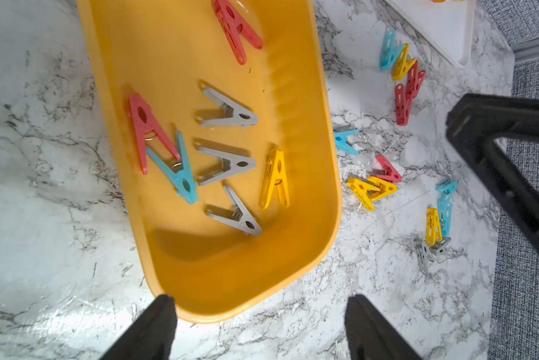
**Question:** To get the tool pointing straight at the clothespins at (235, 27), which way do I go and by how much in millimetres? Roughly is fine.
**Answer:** left by 17, up by 84

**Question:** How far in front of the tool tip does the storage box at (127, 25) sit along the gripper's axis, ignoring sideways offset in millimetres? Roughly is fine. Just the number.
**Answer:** 149

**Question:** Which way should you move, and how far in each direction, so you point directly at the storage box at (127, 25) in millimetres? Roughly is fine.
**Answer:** left by 94, up by 86

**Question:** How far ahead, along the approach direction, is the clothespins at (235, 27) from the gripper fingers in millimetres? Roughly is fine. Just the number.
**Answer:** 189

